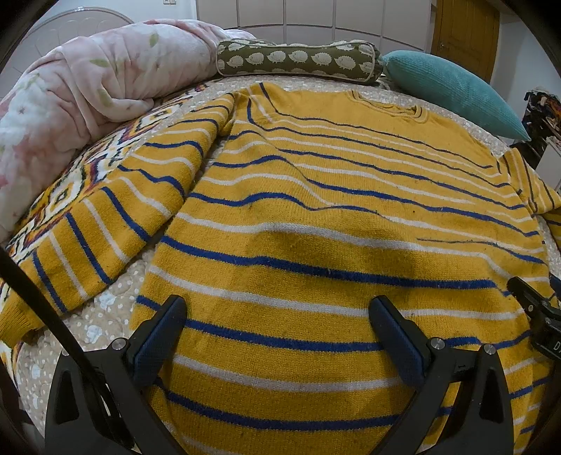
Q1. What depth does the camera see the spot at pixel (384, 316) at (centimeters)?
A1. 8.9 centimeters

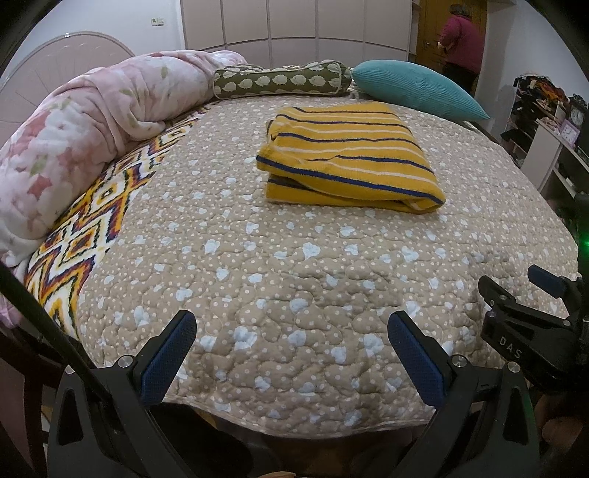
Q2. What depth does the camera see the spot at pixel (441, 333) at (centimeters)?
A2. 15.1 centimeters

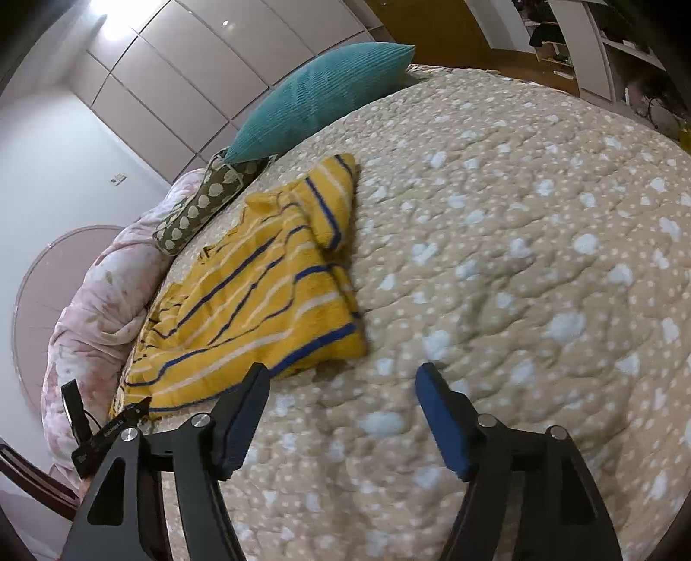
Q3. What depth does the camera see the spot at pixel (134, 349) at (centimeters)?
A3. 54.0 centimeters

